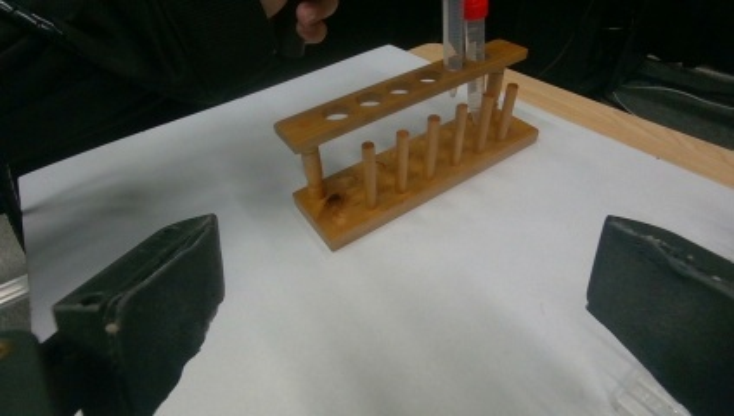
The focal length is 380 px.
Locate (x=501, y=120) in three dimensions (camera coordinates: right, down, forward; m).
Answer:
(0.124, -0.080, 0.344)

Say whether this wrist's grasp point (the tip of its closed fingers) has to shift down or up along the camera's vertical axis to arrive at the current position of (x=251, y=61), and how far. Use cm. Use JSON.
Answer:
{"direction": "up", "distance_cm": 10.6}

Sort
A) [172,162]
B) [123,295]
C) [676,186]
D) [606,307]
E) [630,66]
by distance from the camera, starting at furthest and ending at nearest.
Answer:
[630,66] > [172,162] > [676,186] > [606,307] > [123,295]

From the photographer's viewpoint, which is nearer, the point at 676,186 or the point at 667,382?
the point at 667,382

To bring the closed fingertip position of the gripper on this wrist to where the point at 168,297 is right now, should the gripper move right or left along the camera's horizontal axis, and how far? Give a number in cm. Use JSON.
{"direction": "left", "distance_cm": 4.4}

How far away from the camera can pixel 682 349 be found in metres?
0.066

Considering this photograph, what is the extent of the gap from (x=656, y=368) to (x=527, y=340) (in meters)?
0.174

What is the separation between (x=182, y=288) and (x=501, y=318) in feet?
0.721

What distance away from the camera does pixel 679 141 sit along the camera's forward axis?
1.308ft

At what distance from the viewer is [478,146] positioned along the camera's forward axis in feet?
1.121

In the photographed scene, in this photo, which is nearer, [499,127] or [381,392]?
[381,392]

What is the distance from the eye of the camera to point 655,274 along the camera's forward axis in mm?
70

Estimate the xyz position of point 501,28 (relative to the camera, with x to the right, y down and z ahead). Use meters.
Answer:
(0.506, -0.670, 1.405)

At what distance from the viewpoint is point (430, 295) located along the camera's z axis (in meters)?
0.261

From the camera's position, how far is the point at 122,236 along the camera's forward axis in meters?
0.319

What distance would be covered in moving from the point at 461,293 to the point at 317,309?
0.326 ft

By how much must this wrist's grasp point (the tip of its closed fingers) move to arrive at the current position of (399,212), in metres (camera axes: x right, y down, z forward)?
(0.018, -0.002, 0.200)

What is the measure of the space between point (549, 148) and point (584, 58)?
1.294 m

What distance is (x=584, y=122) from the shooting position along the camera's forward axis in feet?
1.436

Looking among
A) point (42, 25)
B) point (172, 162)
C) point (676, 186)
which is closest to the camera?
point (42, 25)

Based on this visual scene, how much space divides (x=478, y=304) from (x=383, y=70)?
0.382 meters

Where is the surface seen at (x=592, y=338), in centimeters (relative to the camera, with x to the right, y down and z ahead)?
(14.0, 8.1, 23.0)

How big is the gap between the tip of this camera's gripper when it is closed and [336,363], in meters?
0.149

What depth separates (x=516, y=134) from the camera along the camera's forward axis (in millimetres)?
366

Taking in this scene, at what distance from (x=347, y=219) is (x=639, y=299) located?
235mm

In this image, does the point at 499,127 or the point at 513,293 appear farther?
the point at 499,127

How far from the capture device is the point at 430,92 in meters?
0.302
